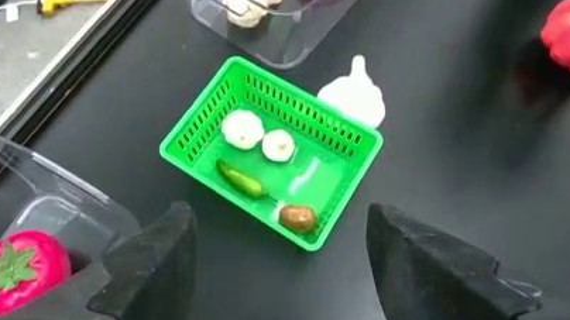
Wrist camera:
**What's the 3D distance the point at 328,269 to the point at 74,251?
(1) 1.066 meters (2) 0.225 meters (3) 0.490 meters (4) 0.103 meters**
2

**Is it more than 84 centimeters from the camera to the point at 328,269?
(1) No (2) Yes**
1

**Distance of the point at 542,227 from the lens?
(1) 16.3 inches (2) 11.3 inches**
1

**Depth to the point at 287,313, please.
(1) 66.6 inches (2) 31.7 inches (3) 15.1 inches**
3

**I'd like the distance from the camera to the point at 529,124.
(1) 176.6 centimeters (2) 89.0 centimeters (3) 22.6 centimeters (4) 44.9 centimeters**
4

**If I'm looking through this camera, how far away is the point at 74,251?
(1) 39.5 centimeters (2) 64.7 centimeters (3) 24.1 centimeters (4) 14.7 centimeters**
1

